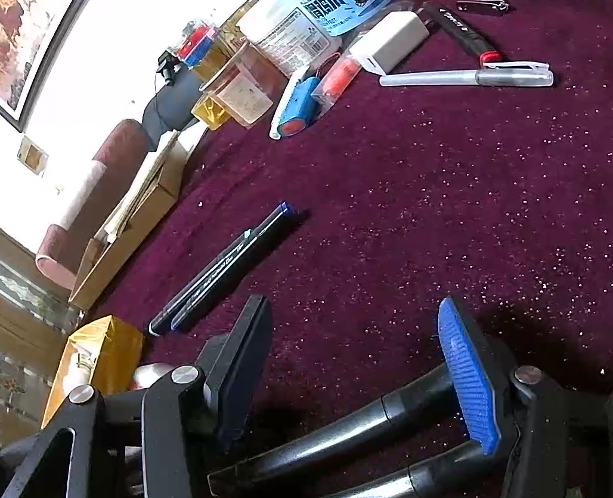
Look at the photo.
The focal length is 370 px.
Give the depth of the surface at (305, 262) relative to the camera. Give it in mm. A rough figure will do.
220
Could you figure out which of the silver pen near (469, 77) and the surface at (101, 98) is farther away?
surface at (101, 98)
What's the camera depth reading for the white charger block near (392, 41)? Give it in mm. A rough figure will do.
252
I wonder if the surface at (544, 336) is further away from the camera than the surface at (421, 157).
no
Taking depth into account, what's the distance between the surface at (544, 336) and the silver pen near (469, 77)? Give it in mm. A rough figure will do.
158
